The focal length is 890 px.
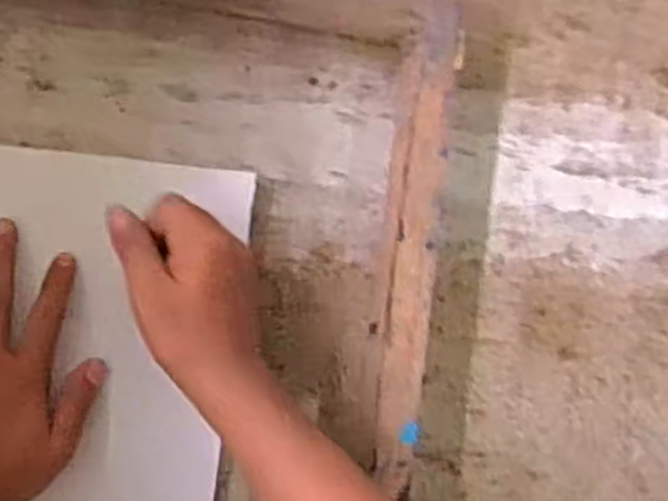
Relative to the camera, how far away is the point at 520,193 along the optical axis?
0.664m

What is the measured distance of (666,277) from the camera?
0.682 metres

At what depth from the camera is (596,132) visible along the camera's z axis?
2.235ft

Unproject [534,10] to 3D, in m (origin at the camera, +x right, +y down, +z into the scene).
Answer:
(0.139, -0.170, 0.681)

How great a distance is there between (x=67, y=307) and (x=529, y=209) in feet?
1.091

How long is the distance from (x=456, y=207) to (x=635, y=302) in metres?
0.152

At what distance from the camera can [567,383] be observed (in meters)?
0.655

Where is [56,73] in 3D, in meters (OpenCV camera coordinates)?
(-0.188, -0.118, 0.592)

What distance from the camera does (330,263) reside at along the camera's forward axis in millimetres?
627

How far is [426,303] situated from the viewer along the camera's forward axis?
58.7 cm

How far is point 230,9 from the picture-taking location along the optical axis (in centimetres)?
61.4

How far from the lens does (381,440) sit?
574 mm

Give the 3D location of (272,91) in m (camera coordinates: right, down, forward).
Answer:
(-0.045, -0.109, 0.630)

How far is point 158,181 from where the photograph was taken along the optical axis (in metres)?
0.586

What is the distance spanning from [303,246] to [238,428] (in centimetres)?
16.5

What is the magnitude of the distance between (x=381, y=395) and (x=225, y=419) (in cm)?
12.2
